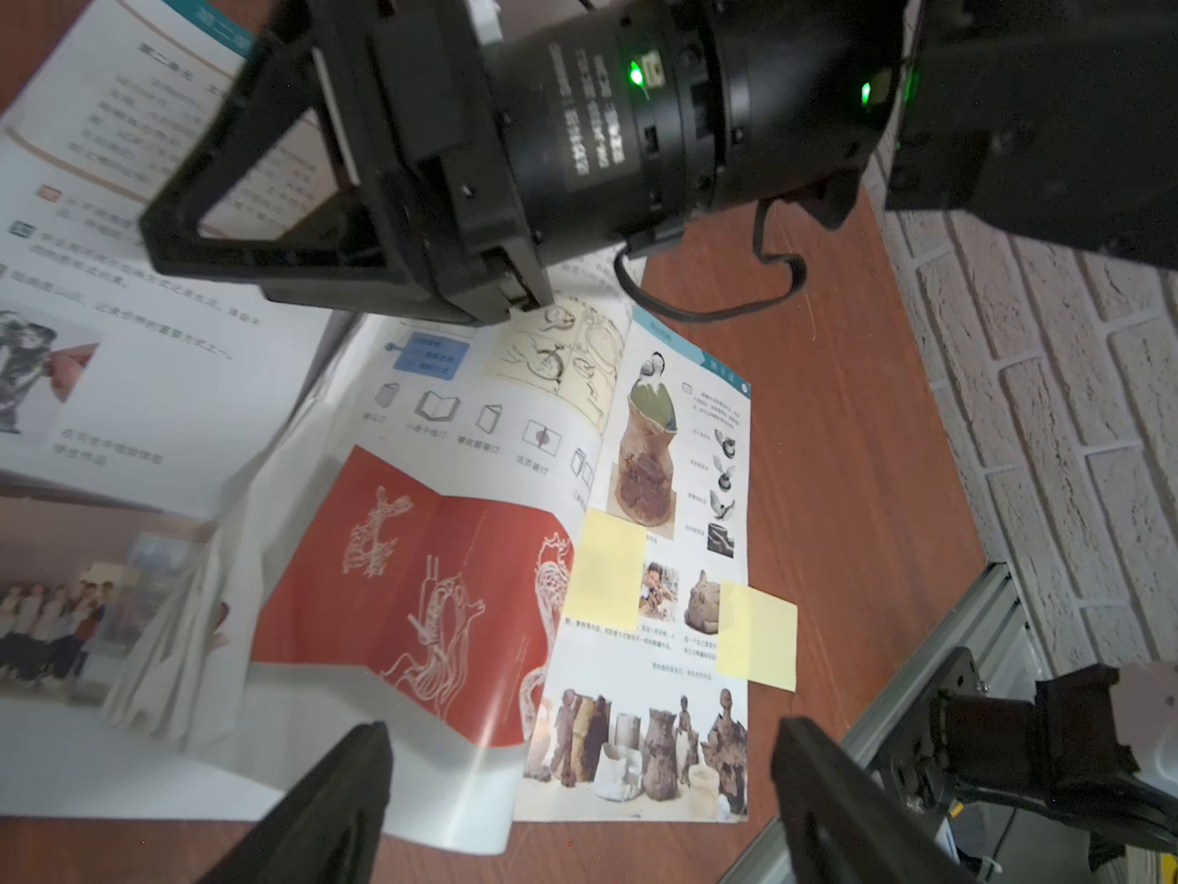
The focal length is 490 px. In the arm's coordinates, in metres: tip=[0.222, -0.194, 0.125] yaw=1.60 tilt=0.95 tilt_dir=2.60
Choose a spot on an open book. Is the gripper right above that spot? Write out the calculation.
Open book: pixel (425, 596)
Where the gripper would land: (473, 689)
Gap right in the image: about -0.011 m
Gap up in the image: about 0.023 m
Image right, in the arm's axes = (cos(yaw), sin(yaw)) = (cos(1.60), sin(1.60)) = (-0.029, 1.000)
Image up, in the arm's axes = (-sin(yaw), cos(yaw)) = (-1.000, -0.029)
Move = gap right * image right + gap up * image up = -0.011 * (-0.029, 1.000) + 0.023 * (-1.000, -0.029) = (-0.023, -0.012) m
Target = tip + move = (0.222, -0.194) + (-0.023, -0.012) = (0.199, -0.206) m
Length of the move = sqrt((-0.023)^2 + (-0.012)^2) = 0.026 m
Lined up (within 0.02 m)? 0.026 >= 0.02, so no
